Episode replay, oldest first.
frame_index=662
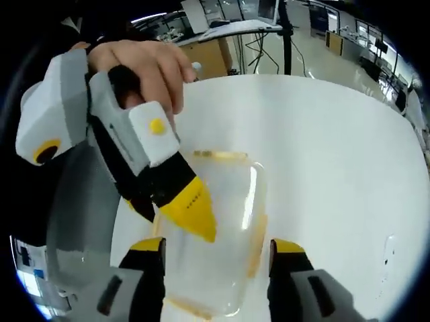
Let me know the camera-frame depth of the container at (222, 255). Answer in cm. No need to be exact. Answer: Close to 18cm.
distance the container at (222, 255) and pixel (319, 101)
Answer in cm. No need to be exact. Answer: It comes to 39cm.
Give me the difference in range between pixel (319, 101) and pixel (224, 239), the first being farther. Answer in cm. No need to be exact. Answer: Pixel (319, 101) is 6cm farther back.
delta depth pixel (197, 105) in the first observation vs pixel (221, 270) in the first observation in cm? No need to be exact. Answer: Around 16cm, I think.
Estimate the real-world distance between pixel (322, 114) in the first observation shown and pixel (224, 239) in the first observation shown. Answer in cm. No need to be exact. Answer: Best guess: 32cm.
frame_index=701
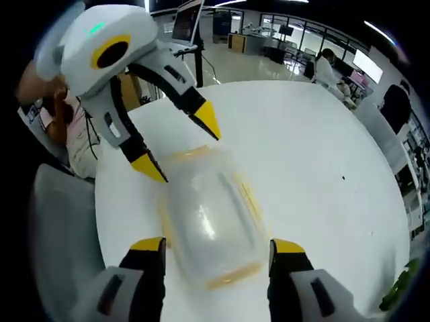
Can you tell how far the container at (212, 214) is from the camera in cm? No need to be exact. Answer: That's 23cm.
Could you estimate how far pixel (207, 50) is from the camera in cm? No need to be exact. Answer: It's roughly 351cm from the lens.
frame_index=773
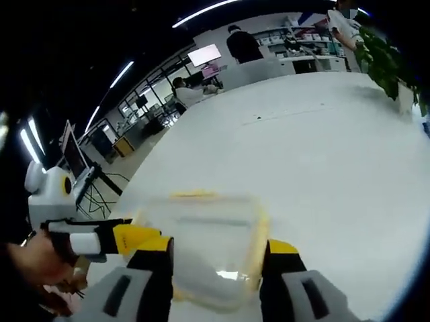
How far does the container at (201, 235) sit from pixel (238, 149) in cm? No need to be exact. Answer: Around 21cm, point to point.
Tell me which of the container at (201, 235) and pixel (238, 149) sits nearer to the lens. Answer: That's the container at (201, 235).
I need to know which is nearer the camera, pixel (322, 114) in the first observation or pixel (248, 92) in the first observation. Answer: Pixel (322, 114) in the first observation is nearer.
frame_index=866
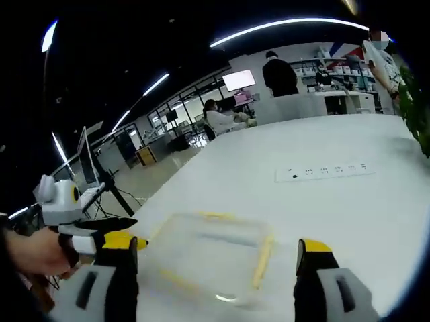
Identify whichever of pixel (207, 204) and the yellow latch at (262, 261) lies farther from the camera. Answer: That would be pixel (207, 204).
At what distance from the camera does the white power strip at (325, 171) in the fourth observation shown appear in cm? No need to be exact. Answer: 27cm or so.
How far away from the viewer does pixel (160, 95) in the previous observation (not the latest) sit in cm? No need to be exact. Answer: Maybe 473cm.
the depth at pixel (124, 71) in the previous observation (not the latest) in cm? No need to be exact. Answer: Looks like 269cm.
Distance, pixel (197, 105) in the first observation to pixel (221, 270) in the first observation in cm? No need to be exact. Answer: 35cm or so.
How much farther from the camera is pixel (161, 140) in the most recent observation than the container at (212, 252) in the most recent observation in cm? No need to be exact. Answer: About 448cm.
